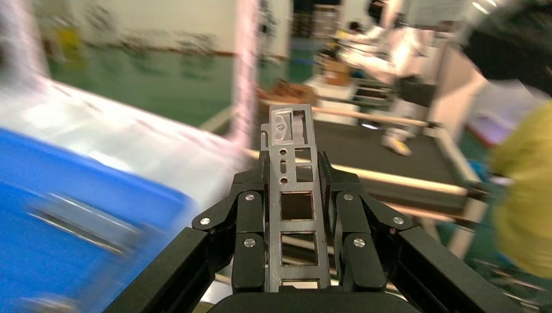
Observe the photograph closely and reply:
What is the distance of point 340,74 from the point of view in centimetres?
315.6

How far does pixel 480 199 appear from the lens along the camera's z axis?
40.11 inches

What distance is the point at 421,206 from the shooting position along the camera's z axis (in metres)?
1.024

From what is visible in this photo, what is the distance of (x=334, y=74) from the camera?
3.164 m

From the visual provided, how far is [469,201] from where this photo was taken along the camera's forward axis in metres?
1.030

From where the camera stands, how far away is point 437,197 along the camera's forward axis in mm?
1044
